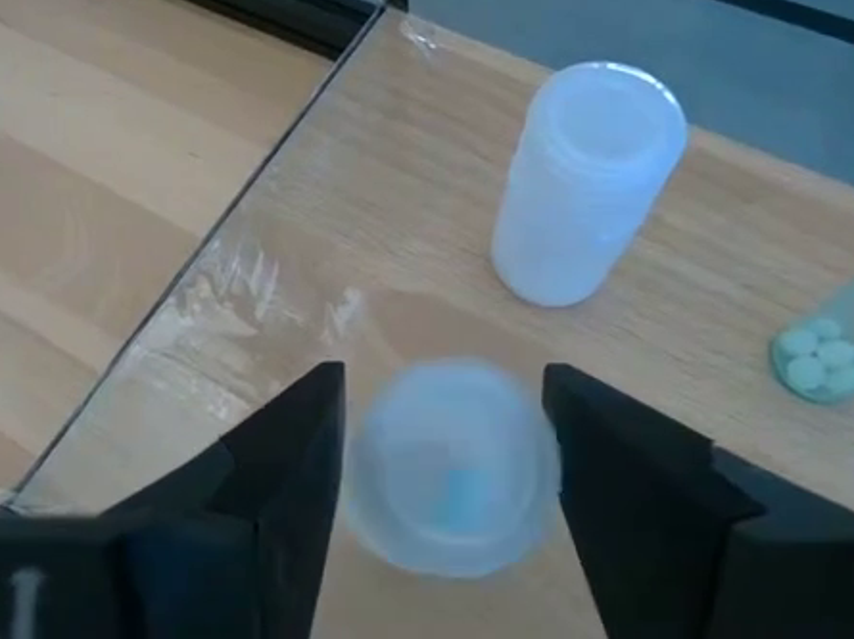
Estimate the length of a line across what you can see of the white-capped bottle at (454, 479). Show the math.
Real span ≈ 3.0 cm
Edge pixels: (454, 361), (454, 576)
Apparent span = 576 - 361 = 215 px
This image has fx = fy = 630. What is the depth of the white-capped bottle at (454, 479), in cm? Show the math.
Distance from the camera = focal length * real span / apparent span = 630 * 3.0 / 215 = 8.8 cm
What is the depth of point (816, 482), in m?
0.15
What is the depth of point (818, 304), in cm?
16.9
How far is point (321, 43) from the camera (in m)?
0.27
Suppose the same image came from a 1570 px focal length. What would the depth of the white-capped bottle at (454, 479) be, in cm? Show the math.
Distance from the camera = focal length * real span / apparent span = 1570 * 3.0 / 215 = 21.9 cm
